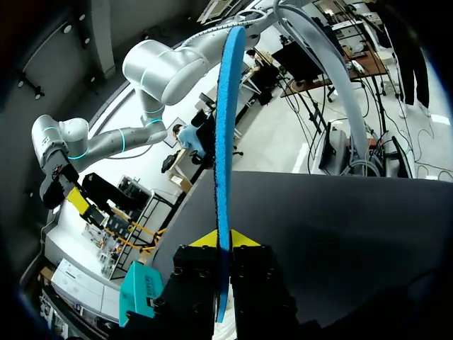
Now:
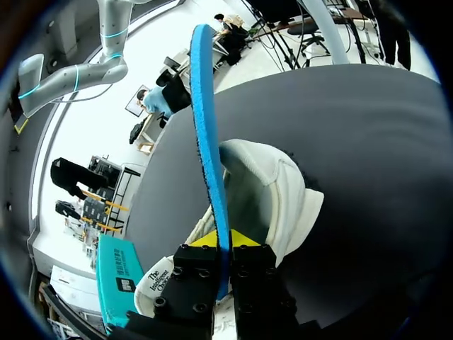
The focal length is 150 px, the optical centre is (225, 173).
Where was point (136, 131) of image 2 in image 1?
[169, 162]
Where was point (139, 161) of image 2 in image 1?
[168, 190]
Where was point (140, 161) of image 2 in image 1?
[169, 190]
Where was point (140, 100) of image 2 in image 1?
[175, 133]
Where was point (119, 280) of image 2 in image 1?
[148, 299]
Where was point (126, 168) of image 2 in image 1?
[155, 194]
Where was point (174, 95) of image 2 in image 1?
[207, 137]
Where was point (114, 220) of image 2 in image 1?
[135, 237]
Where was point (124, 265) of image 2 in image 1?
[152, 289]
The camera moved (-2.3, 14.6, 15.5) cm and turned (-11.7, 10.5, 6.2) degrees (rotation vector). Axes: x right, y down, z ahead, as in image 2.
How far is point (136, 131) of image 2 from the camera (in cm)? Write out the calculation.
Same point in image 1: (169, 162)
Lens distortion: too large to triangulate
Depth by eye ≈ 217.0 cm
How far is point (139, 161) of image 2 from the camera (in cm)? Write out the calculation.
Same point in image 1: (168, 190)
Lens distortion: too large to triangulate
Depth by eye ≈ 265.1 cm
